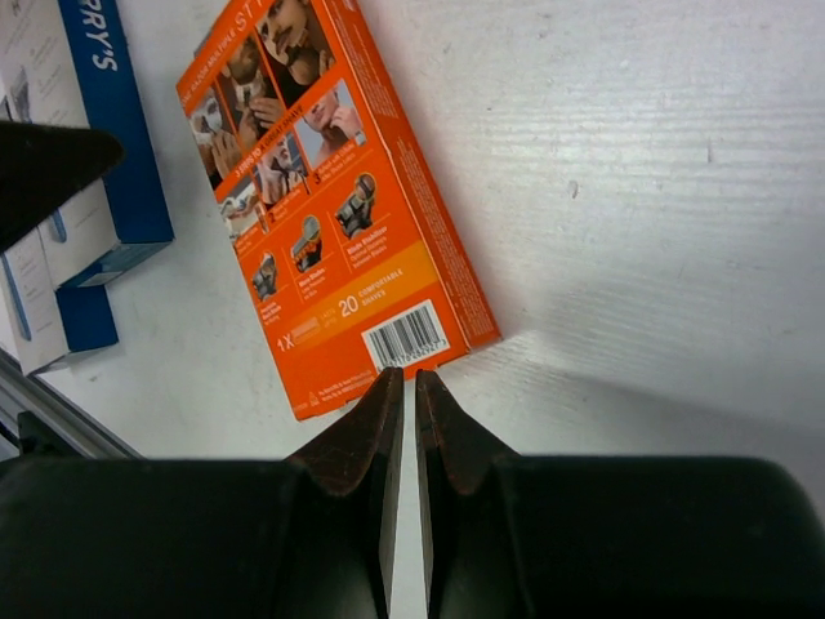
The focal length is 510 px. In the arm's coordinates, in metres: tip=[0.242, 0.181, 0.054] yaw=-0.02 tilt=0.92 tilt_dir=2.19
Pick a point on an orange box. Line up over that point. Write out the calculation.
Orange box: pixel (359, 276)
Going straight down, the gripper lands at: (448, 353)
Gap right in the picture ~ -0.039 m
Gap up in the picture ~ 0.022 m
Picture right, in the arm's axes = (cos(yaw), sin(yaw)) = (cos(-0.02), sin(-0.02)) = (1.000, -0.020)
Picture up, in the arm's axes = (-sin(yaw), cos(yaw)) = (0.020, 1.000)
Move = gap right * picture right + gap up * picture up = -0.039 * (1.000, -0.020) + 0.022 * (0.020, 1.000) = (-0.039, 0.023) m
Goal = tip + move = (0.242, 0.181) + (-0.039, 0.023) = (0.203, 0.204) m
Distance to move = sqrt((-0.039)**2 + 0.023**2) = 0.045 m
Already lined up (within 0.02 m)? 0.045 >= 0.02, so no
